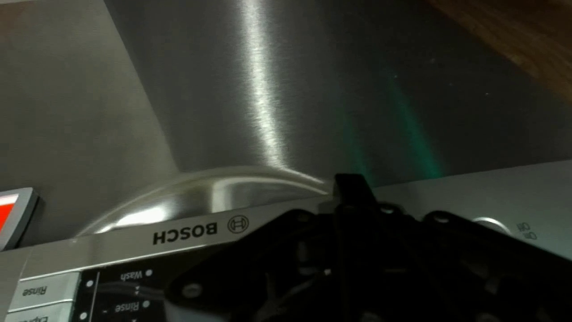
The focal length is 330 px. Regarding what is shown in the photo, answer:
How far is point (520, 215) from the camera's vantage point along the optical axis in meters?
0.179

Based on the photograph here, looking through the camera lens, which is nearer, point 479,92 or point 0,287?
point 0,287

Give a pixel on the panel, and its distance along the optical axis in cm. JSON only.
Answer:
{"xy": [111, 235], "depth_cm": 17.8}

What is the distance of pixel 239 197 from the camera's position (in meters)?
0.211

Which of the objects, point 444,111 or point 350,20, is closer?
point 444,111

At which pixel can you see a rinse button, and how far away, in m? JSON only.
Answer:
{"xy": [44, 291], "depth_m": 0.159}

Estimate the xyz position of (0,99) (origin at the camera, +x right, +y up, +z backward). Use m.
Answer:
(-0.281, 0.061, -0.321)

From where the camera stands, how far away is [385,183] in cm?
21.4

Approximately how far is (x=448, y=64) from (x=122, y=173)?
1.005 ft

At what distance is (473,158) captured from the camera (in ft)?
0.743

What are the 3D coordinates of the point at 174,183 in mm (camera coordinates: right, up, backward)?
(-78, -15, -225)

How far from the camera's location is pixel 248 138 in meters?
0.256

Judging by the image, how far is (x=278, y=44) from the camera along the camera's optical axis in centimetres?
37.5

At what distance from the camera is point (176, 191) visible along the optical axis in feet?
0.720

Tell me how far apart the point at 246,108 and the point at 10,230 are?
17.9 cm

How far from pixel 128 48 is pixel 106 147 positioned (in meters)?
0.190

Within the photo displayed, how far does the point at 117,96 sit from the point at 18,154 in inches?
3.62

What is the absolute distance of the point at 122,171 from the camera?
237 millimetres

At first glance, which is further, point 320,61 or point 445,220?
point 320,61
